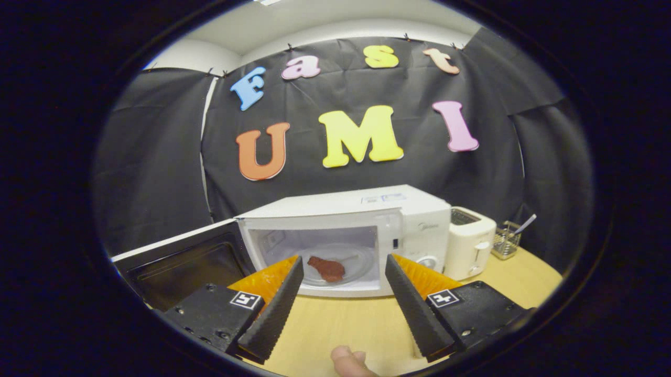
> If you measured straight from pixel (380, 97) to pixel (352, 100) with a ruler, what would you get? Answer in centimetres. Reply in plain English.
Looks like 14.3 cm.
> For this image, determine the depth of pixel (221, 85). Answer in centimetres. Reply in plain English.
Approximately 70.9 cm.
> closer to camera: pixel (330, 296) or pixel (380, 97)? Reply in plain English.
Pixel (330, 296) sits closer.
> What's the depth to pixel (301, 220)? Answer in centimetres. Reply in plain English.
I'd say 30.9 cm.
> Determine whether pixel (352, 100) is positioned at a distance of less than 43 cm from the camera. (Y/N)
N.
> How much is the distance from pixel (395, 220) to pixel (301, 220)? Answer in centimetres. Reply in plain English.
roughly 17.2 cm
